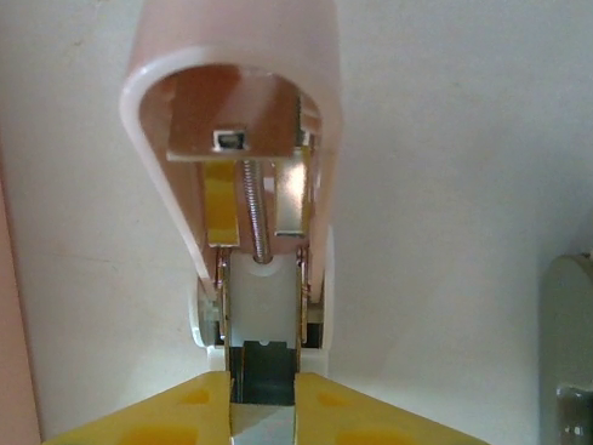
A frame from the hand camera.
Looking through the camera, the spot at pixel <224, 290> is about four inches away.
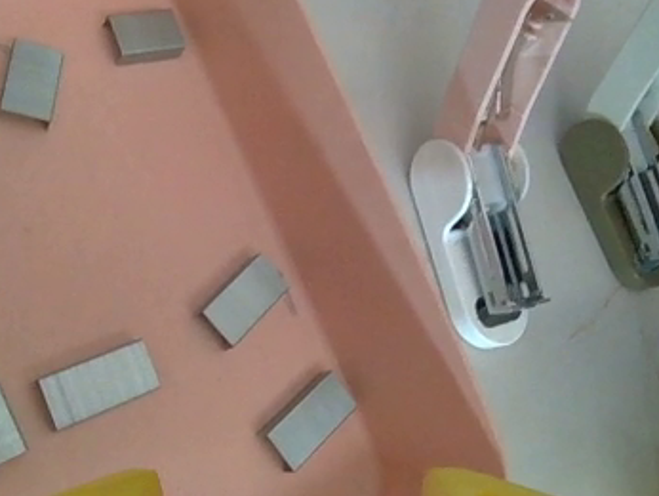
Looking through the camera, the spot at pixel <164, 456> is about seven inches away.
